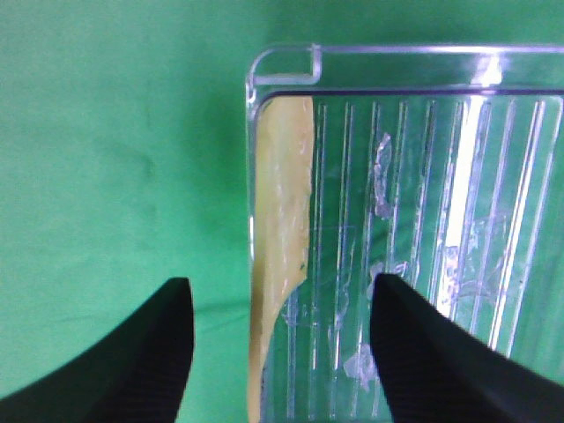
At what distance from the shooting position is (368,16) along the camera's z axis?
0.164 meters

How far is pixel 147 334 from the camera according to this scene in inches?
3.40

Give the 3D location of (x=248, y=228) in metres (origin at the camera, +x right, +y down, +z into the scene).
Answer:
(-0.014, 0.016, 0.192)

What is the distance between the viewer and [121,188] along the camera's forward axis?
0.183 m

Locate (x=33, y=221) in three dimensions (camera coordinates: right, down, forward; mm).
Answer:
(-105, 12, 187)

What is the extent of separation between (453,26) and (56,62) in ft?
0.494

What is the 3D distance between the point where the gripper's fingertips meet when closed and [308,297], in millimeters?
85

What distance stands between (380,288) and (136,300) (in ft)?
0.434

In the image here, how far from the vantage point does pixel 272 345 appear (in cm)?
21.1

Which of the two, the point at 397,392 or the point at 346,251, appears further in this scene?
the point at 346,251

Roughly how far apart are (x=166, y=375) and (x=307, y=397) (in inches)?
5.85

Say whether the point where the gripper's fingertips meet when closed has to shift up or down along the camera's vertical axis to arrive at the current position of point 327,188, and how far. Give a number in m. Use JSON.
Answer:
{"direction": "up", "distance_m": 0.033}

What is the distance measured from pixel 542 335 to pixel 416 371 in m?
0.166

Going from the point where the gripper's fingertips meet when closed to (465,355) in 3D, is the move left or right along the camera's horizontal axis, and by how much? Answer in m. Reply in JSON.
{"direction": "right", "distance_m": 0.033}

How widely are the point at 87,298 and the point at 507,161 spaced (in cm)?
19.4

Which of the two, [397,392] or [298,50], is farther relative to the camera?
[298,50]

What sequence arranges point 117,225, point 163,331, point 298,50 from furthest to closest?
point 117,225 → point 298,50 → point 163,331

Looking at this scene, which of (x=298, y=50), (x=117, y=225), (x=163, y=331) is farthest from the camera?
(x=117, y=225)

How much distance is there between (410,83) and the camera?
0.172m

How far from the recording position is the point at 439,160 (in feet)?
0.602

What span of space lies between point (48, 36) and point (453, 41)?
0.499 feet

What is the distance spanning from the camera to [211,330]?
0.209m

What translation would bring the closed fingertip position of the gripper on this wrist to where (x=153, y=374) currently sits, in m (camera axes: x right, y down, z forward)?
(-0.025, 0.004, -0.034)

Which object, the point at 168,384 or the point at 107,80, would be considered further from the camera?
the point at 107,80

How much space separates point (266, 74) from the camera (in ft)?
0.553

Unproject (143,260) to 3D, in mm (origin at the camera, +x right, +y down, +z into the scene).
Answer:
(-61, 30, 195)

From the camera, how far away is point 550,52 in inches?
6.70
